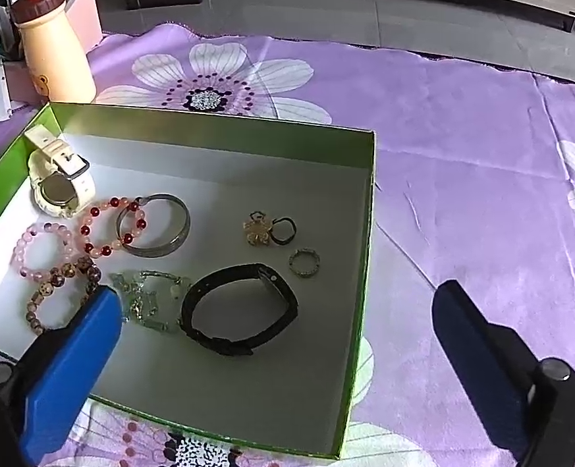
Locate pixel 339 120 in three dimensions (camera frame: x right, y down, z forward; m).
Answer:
(0.051, -0.109, 0.382)

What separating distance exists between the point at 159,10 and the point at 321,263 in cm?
168.5

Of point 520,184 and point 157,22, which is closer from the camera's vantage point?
point 520,184

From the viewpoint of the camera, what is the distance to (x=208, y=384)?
23.6 centimetres

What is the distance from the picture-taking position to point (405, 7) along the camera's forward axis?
4.890ft

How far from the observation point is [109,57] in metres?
0.456

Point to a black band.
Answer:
(240, 317)

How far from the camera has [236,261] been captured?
289mm

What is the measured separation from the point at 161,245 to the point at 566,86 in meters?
0.531

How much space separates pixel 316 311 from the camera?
0.265m

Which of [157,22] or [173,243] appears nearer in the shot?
[173,243]

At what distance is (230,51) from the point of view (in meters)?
0.460

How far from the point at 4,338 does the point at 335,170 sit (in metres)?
0.282

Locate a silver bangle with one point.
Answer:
(157,225)

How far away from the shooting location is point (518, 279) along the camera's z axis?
0.906 feet

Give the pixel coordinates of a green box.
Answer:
(368, 261)

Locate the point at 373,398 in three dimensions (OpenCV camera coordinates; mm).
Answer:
(53, 103, 233)

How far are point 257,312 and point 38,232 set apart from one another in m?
0.199

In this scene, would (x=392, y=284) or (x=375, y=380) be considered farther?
(x=392, y=284)

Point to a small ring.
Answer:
[303,263]

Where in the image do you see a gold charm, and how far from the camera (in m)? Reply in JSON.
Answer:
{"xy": [261, 228], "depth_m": 0.295}

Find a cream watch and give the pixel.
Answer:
[58,176]

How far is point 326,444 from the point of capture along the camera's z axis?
0.213 m
